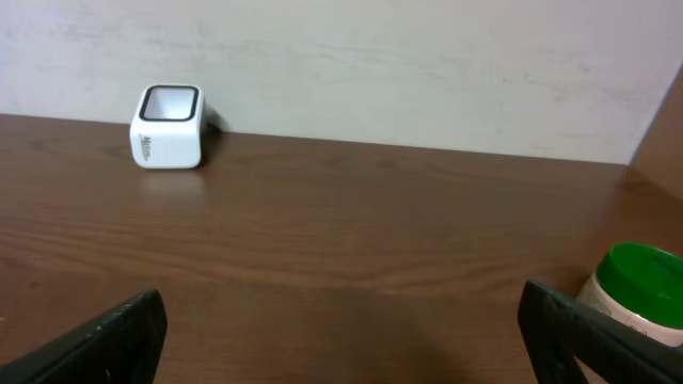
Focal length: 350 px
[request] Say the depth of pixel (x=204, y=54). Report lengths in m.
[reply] approximately 0.543 metres
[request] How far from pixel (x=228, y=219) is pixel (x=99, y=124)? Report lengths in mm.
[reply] approximately 387 millimetres
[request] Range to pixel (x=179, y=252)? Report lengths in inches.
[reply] approximately 13.6 inches
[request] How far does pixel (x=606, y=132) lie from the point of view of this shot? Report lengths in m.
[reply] approximately 0.611 metres
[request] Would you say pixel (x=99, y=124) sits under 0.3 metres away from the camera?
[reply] no
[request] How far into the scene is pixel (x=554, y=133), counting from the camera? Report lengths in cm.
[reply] approximately 61.3 centimetres
